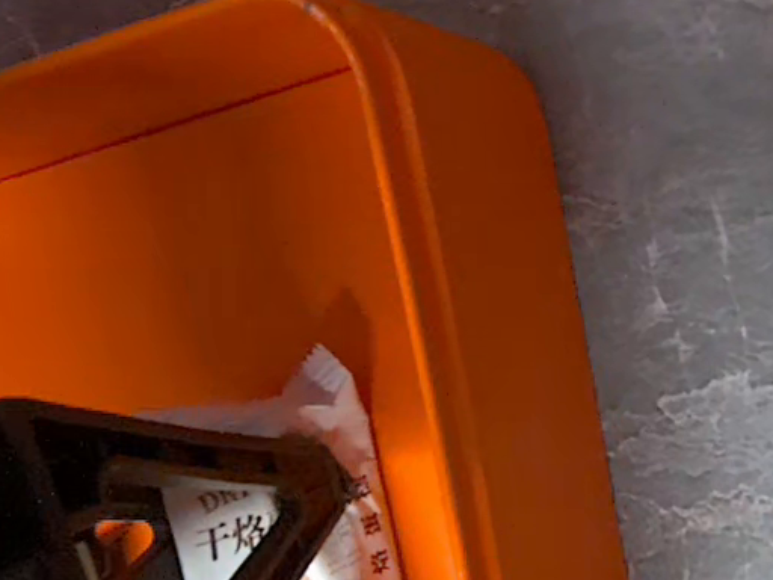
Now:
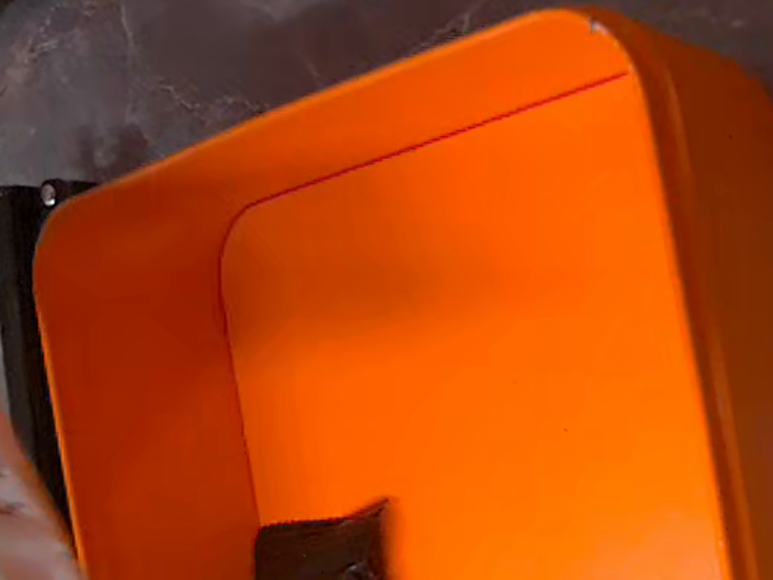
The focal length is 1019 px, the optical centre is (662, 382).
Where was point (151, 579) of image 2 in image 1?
out of view
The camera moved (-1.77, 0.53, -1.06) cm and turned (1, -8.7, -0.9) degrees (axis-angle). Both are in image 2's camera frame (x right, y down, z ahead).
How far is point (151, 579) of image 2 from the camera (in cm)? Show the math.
Same point in image 1: out of view, so can't triangulate
Depth: about 27.5 cm
